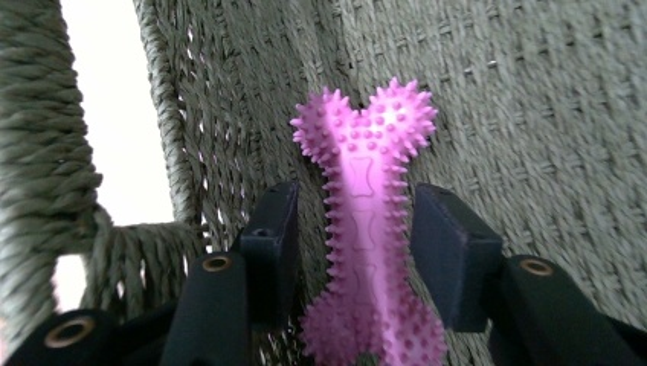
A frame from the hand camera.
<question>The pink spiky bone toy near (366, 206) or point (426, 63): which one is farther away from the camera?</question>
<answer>point (426, 63)</answer>
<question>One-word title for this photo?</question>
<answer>Toy</answer>
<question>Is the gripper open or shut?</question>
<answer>The gripper is open, with its two fingers apart.</answer>
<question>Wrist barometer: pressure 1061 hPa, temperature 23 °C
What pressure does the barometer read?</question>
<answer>1061 hPa</answer>
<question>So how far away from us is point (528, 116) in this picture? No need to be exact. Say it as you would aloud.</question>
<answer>one hundred forty-three millimetres</answer>
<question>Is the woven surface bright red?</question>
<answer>No, it's greyish green.</answer>
